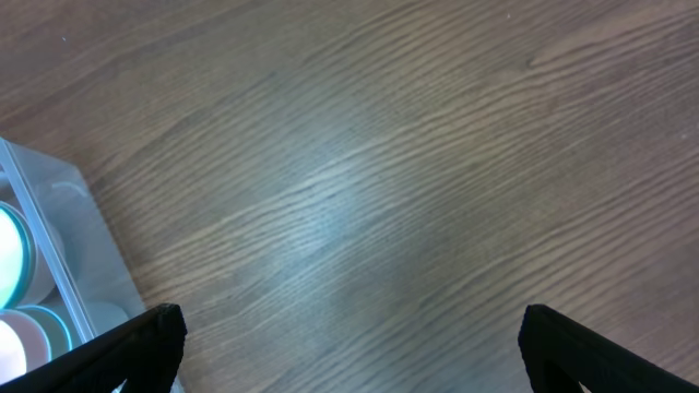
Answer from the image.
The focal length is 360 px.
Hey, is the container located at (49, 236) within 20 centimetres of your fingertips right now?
No
